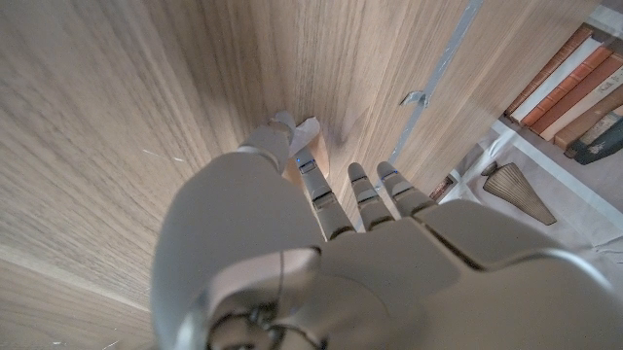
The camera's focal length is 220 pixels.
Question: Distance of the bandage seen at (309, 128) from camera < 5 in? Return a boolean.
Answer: False

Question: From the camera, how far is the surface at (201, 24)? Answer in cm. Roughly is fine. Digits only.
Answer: 10

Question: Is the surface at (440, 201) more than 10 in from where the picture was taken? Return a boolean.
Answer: True

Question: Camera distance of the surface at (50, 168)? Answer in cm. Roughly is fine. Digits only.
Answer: 11

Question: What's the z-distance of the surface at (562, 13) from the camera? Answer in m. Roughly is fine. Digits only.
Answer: 0.25

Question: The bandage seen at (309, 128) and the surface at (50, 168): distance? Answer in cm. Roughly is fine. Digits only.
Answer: 15

